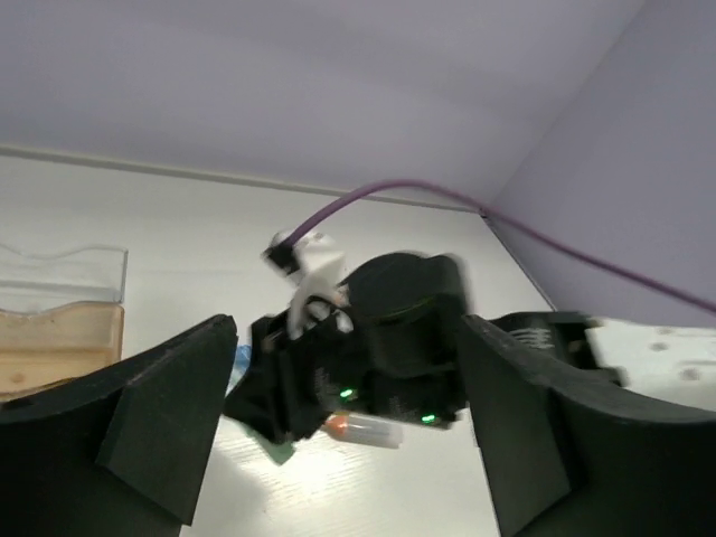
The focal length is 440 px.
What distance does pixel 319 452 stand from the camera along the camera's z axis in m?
0.469

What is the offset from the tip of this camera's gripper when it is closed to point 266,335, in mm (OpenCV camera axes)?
(-61, 26, 159)

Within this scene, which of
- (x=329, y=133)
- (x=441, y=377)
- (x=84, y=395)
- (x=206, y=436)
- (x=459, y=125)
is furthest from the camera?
(x=459, y=125)

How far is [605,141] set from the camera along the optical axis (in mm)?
862

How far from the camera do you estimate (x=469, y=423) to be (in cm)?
58.6

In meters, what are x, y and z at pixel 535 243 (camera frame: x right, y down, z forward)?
(0.398, -0.072, 0.999)

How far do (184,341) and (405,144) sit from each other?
80.8cm

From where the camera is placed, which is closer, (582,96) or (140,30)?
(140,30)

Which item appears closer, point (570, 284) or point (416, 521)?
point (416, 521)

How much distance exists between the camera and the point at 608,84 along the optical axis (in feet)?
2.817

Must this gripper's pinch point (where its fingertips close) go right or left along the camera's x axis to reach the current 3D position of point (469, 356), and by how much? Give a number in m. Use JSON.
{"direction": "right", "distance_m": 0.040}

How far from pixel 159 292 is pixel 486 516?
1.513ft

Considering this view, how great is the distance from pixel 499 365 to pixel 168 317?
472mm

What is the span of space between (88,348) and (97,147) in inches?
14.06

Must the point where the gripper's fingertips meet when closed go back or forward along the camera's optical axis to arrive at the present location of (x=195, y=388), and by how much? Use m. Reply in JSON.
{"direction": "back", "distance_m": 0.031}

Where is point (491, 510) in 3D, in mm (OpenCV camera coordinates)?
(153, 277, 509)

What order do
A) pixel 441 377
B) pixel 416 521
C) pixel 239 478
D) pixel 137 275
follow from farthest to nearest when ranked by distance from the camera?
pixel 137 275 → pixel 416 521 → pixel 239 478 → pixel 441 377

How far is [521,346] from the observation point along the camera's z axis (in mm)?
111

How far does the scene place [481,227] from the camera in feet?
3.304

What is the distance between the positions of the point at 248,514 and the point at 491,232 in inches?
31.46

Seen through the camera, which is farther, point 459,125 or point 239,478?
point 459,125

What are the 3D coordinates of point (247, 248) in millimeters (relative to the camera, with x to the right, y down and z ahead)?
(-164, -38, 634)

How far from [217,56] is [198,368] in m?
0.614

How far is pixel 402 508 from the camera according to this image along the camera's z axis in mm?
465

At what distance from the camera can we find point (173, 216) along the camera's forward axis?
24.25 inches

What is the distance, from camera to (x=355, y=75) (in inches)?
28.03

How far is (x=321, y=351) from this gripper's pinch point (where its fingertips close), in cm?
15.9
